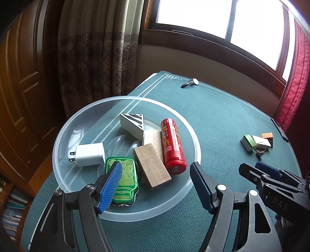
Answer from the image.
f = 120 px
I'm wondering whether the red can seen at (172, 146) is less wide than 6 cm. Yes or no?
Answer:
Yes
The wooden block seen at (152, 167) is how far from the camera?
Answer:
14.0 cm
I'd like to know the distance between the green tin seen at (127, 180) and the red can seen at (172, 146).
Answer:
7.5 cm
